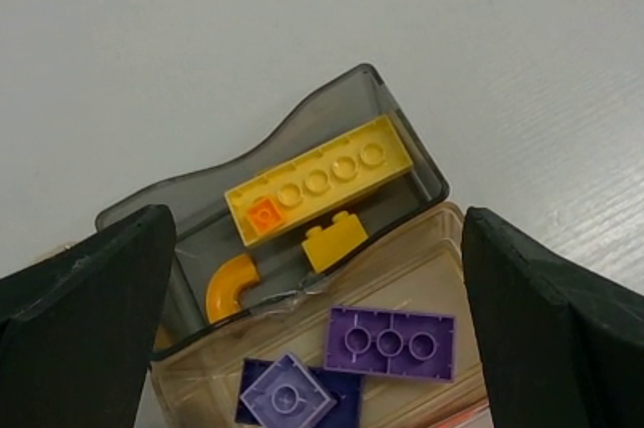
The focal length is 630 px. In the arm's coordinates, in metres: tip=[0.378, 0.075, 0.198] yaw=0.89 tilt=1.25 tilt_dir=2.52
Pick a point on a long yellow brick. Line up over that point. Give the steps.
Long yellow brick: at (310, 189)
Spot straight below the gripper: (392, 305)
Error right in the picture ~ -0.039 m
Error up in the picture ~ 0.057 m
Picture right, in the arm's axes = (cos(yaw), sin(yaw)) = (cos(0.89), sin(0.89)) = (0.629, 0.777)
Picture up, in the arm's axes = (-sin(yaw), cos(yaw)) = (-0.777, 0.629)
Move = error right * picture right + error up * picture up = -0.039 * (0.629, 0.777) + 0.057 * (-0.777, 0.629) = (-0.069, 0.006) m
Target = tip + move = (0.378, 0.075) + (-0.069, 0.006) = (0.309, 0.081) m
Length of the move = sqrt((-0.069)**2 + 0.006**2) = 0.069 m
Lined up to begin with (within 0.02 m)? 0.069 >= 0.02, so no
